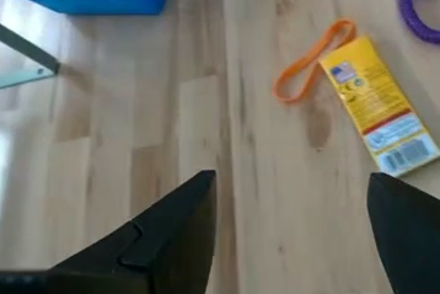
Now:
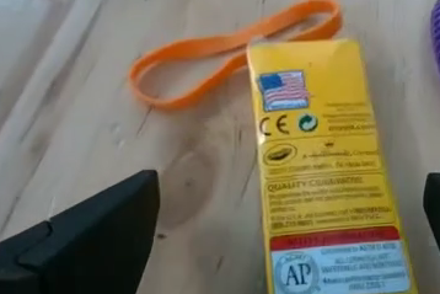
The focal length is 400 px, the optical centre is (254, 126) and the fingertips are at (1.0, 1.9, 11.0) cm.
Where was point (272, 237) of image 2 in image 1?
[362, 131]
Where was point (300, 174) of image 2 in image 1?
[363, 103]
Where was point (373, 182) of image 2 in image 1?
[393, 94]
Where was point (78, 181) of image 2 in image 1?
[274, 145]
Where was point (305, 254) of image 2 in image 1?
[377, 131]
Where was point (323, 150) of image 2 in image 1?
[369, 90]
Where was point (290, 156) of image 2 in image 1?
[356, 98]
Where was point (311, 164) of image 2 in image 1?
[366, 97]
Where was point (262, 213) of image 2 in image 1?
[355, 124]
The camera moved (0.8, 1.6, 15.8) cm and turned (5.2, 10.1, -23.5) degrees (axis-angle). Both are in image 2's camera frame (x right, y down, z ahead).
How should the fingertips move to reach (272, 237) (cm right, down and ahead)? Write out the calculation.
Match in image 1: (362, 131)
Lens distortion: small
Corrected for the turn = (362, 131) rotated by (-5.2, -10.1, 23.5) degrees = (274, 194)
Shift in y = 194 - 237 = -43 px
Pixels from centre = 194 - 126 = 68 px
Depth = (focal length * move down - pixels from centre * move ahead) / shift = (400 * 1.6 - 68 * 15.8) / (-43) = (640 - 1074.4) / (-43) = -434.4 / (-43) = 10.1 cm
Right of the camera = (x - centre x) * depth / focal length = (272 - 254) * 10.1 / 400 = 0.5 cm
Down from the camera = (y - centre y) * depth / focal length = (237 - 126) * 10.1 / 400 = 2.8 cm
Offset = (right, down, depth) - fingertips = (0.5, 2.8, 10.1) - (1.0, 1.9, 11.0) = (-0.5, 0.9, -0.9) cm
Between the fingers? yes
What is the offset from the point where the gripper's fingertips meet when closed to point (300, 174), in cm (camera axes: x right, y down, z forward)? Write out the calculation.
Match in image 1: (363, 103)
Lens distortion: small
Corrected for the turn = (363, 103) rotated by (-5.2, -10.1, 23.5) degrees = (285, 169)
Shift in x = 285 - 300 = -15 px
Pixels from centre = 285 - 254 = 31 px
Depth = (focal length * move right - pixels from centre * move ahead) / shift = (400 * 0.8 - 31 * 15.8) / (-15) = (320 - 489.8) / (-15) = -169.8 / (-15) = 11.3 cm
Right of the camera = (x - centre x) * depth / focal length = (300 - 254) * 11.3 / 400 = 1.3 cm
Down from the camera = (y - centre y) * depth / focal length = (174 - 126) * 11.3 / 400 = 1.4 cm
Offset = (right, down, depth) - fingertips = (1.3, 1.4, 11.3) - (1.0, 1.9, 11.0) = (0.3, -0.5, 0.3) cm
Between the fingers? maybe
